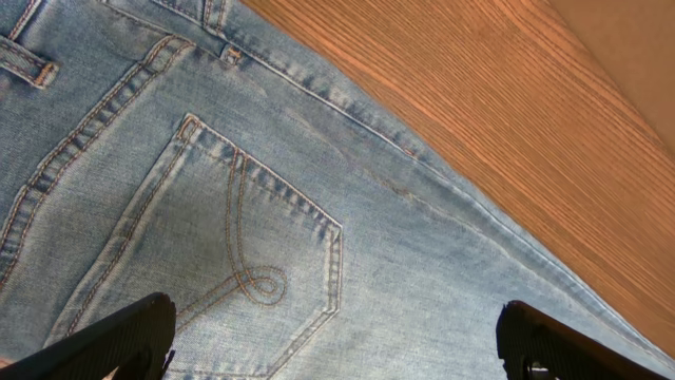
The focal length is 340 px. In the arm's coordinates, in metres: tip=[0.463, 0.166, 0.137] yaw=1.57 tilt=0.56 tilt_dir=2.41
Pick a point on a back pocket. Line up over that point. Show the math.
Back pocket: pixel (226, 242)
Spot straight below the gripper: (254, 231)
Gap right in the image ≈ -0.018 m
Gap up in the image ≈ -0.006 m
Image right, in the arm's axes = (cos(yaw), sin(yaw)) = (cos(1.57), sin(1.57)) = (0.001, 1.000)
Image up, in the arm's axes = (-sin(yaw), cos(yaw)) = (-1.000, 0.001)
Move = gap right · image right + gap up · image up = -0.018 · (0.001, 1.000) + (-0.006) · (-1.000, 0.001) = (0.006, -0.018) m
Target = tip + move = (0.463, 0.166) + (0.006, -0.018) = (0.469, 0.148) m
Length of the move = √(0.006² + (-0.018)²) = 0.019 m
Lined up to begin with (within 0.02 m)? 0.019 < 0.02, so yes
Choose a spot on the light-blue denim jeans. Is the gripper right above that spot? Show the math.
Light-blue denim jeans: pixel (216, 183)
Spot straight below the gripper: (254, 231)
Gap right in the image ≈ -0.024 m
Gap up in the image ≈ 0.032 m
Image right, in the arm's axes = (cos(yaw), sin(yaw)) = (cos(1.57), sin(1.57)) = (0.001, 1.000)
Image up, in the arm's axes = (-sin(yaw), cos(yaw)) = (-1.000, 0.001)
Move = gap right · image right + gap up · image up = -0.024 · (0.001, 1.000) + 0.032 · (-1.000, 0.001) = (-0.032, -0.024) m
Target = tip + move = (0.463, 0.166) + (-0.032, -0.024) = (0.431, 0.142) m
Length of the move = √((-0.032)² + (-0.024)²) = 0.040 m
Lined up (within 0.02 m)? 0.040 ≥ 0.02, so no
